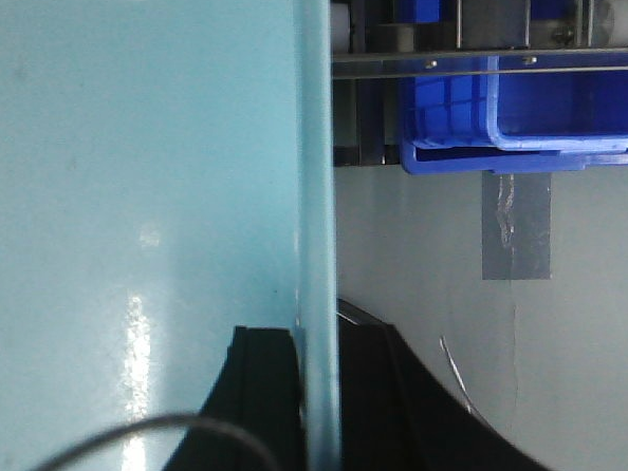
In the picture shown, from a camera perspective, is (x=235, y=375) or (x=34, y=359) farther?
(x=34, y=359)

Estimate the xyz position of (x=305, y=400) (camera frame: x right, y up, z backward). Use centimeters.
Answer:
(-0.2, -2.9, -9.1)

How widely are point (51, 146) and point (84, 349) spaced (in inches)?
2.52

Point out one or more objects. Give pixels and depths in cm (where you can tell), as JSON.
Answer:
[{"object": "steel bar", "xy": [488, 58]}, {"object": "blue box", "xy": [446, 109], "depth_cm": 67.1}, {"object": "thin cable", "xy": [107, 439]}]

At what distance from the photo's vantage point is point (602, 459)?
1.031 meters

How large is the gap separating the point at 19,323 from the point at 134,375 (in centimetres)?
3.8

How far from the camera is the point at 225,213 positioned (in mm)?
168

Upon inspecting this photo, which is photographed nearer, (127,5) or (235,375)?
(235,375)

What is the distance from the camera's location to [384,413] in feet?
0.278

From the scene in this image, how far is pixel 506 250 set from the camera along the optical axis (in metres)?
1.034

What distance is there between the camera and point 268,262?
7.44 inches

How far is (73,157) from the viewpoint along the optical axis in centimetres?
16.3

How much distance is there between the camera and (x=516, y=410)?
1.014 m

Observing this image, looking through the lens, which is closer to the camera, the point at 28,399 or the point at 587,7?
the point at 28,399

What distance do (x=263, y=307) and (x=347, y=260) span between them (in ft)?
3.258

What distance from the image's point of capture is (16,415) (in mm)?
164

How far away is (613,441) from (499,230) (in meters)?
0.472

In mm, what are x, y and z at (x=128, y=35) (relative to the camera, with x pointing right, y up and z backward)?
(-58, 63, -163)
